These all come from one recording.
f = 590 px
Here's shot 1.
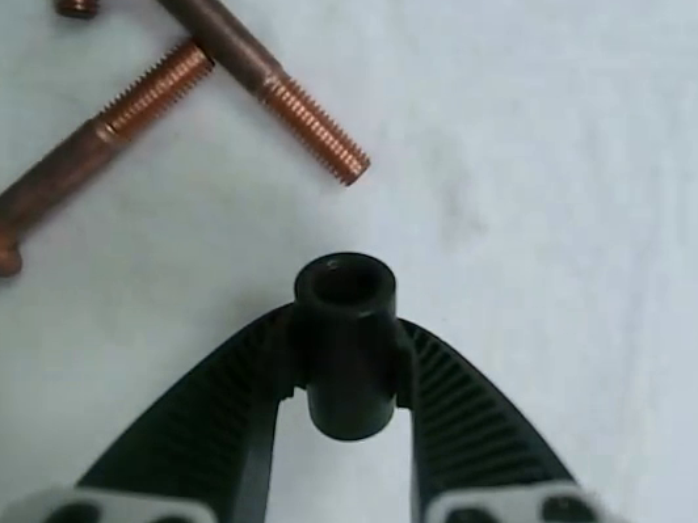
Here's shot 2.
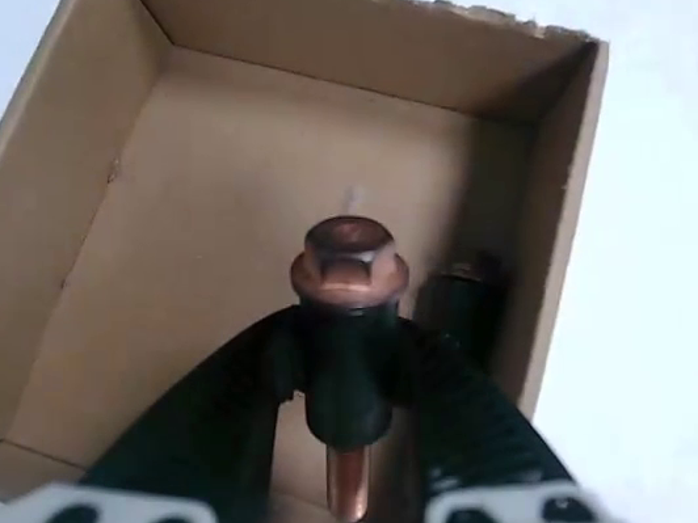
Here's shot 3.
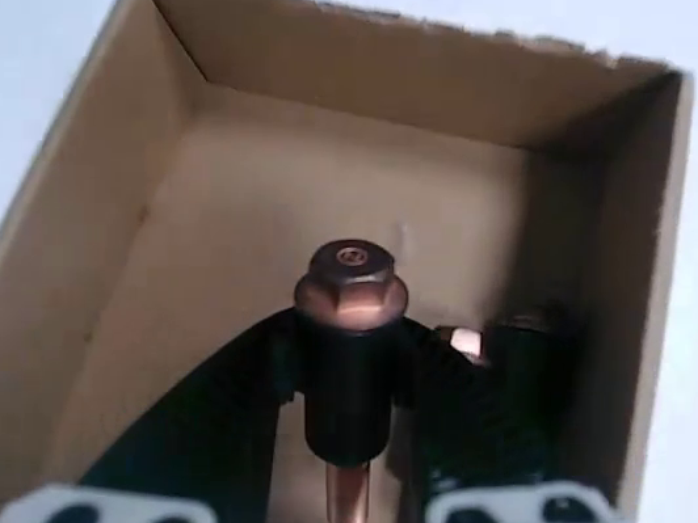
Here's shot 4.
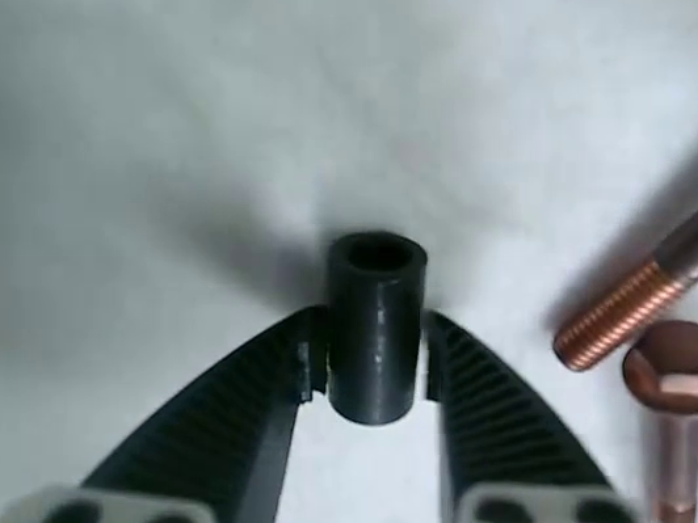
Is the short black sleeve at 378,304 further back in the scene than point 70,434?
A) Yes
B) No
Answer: B)
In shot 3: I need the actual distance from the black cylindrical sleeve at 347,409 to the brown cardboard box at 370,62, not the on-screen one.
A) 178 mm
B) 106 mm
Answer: B)
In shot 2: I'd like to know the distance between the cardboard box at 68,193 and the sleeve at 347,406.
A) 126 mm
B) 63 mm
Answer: A)
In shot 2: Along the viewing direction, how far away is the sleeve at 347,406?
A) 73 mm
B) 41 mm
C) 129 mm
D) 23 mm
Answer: C)
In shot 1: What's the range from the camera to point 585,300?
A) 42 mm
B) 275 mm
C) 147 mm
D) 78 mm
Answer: C)
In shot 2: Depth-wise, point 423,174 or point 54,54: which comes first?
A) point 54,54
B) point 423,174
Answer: A)
